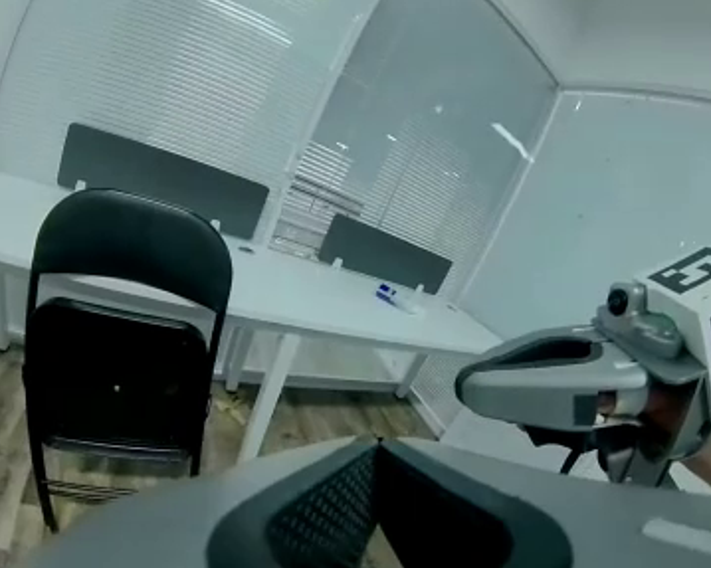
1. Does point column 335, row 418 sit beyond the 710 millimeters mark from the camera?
Yep.
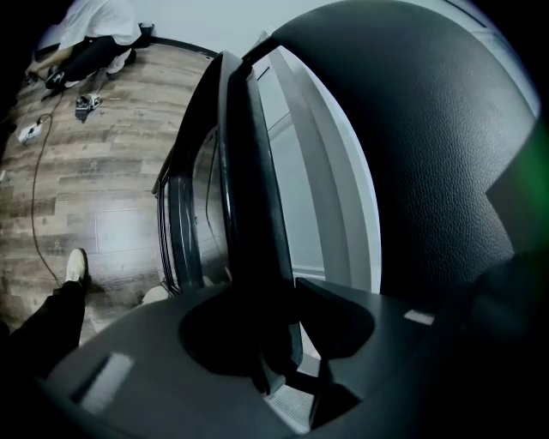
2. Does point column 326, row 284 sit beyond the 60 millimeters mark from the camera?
Yep.
